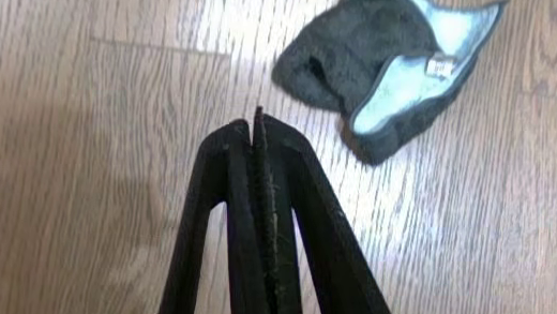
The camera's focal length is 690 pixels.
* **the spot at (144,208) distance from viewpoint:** 0.59 m.
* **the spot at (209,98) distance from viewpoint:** 0.60 m.
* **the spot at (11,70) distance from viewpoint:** 0.58 m.
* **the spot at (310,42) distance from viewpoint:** 0.57 m.
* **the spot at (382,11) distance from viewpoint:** 0.59 m.
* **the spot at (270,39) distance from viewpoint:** 0.61 m.
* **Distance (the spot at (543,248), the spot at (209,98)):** 0.32 m.
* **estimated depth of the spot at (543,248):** 0.62 m.
